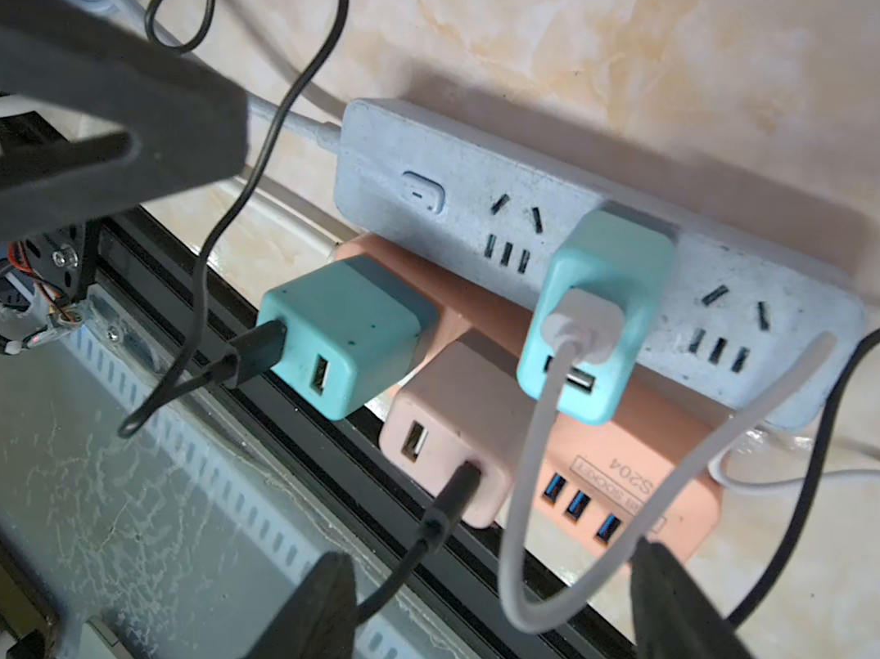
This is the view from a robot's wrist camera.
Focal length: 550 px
> How far left/right must the TCP travel to sit in line with the grey strip at pixel (x=471, y=179)?
left: 0.008 m
> Quick check: fingertips to the grey strip at pixel (x=471, y=179), along the approach axis, how far?
A) 0.115 m
B) 0.174 m
A)
